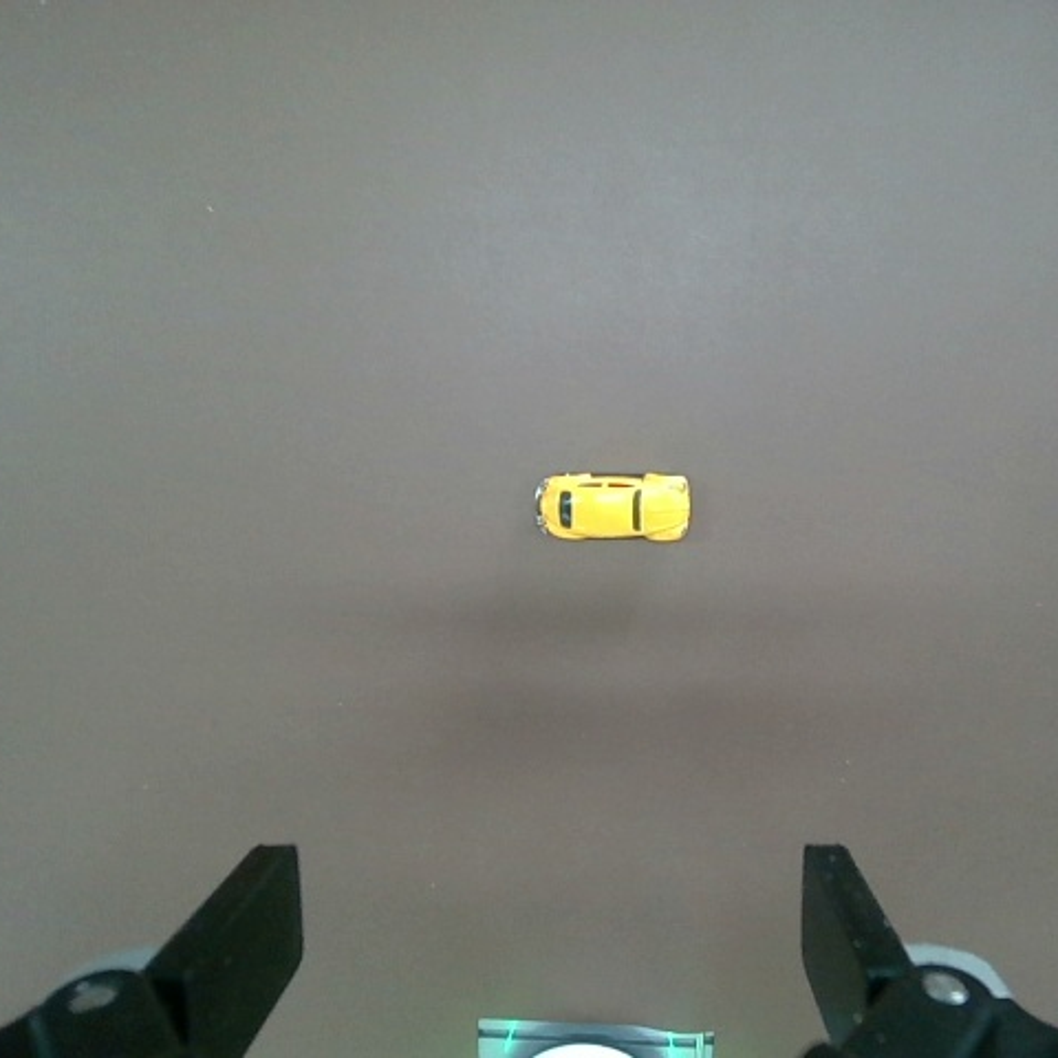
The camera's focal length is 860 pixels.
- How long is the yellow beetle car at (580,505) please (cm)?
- around 10.8 cm
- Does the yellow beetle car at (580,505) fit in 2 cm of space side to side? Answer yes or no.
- no
